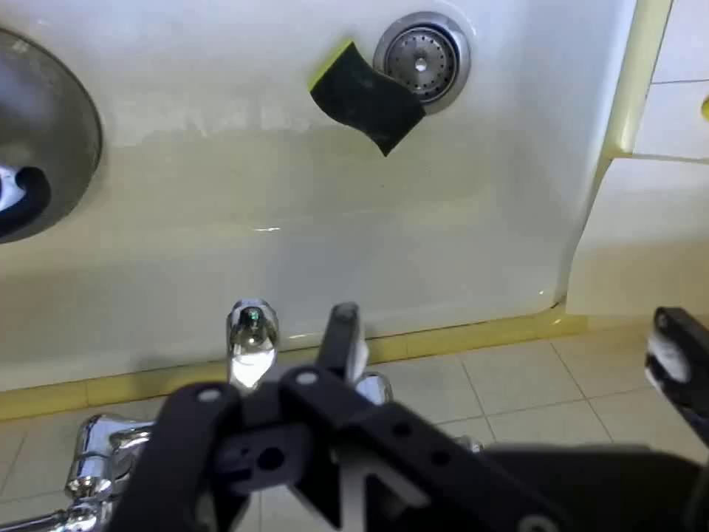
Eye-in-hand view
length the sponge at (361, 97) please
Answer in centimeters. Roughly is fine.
It's about 11 cm long.

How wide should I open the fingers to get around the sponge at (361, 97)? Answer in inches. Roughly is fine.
Approximately 3 in.

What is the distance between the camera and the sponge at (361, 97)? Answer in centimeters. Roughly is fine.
Estimated at 58 cm.

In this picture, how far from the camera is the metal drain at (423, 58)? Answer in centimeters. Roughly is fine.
60 cm from the camera.

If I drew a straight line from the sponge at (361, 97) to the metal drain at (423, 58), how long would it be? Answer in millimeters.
Roughly 87 mm.

